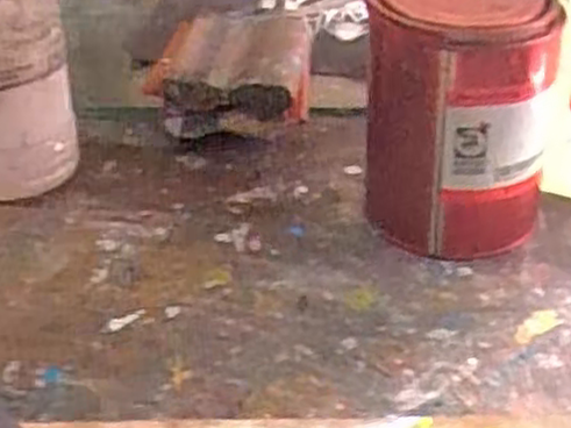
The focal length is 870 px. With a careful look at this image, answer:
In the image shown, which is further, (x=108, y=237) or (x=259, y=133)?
(x=259, y=133)

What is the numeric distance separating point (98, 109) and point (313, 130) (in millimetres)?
157

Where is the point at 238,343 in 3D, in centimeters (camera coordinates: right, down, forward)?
(-2.3, 6.6, 45.6)

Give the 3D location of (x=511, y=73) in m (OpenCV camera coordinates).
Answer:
(0.117, -0.073, 0.443)

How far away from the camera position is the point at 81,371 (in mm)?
440

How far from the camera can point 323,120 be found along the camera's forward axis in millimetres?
633

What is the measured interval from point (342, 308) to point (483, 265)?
0.087 metres

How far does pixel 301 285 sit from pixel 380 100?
11.3 cm

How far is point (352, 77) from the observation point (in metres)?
0.694

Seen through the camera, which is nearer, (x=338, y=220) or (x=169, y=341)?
(x=169, y=341)

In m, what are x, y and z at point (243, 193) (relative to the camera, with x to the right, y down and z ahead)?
(-0.026, -0.013, 0.561)

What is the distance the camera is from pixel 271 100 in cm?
58.9

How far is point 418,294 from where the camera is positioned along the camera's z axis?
47.9cm

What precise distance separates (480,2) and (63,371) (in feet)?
0.933

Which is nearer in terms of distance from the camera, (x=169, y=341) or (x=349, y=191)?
(x=169, y=341)

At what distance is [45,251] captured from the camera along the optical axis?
51.8 cm

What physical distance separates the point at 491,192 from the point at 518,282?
0.053 metres

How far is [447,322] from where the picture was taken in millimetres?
462

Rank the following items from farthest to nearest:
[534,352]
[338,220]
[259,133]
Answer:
[259,133] → [338,220] → [534,352]

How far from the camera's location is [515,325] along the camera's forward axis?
459mm

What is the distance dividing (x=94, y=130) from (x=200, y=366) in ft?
0.809

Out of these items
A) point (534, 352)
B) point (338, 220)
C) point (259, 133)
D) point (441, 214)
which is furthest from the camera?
point (259, 133)

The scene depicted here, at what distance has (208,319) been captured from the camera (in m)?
0.468
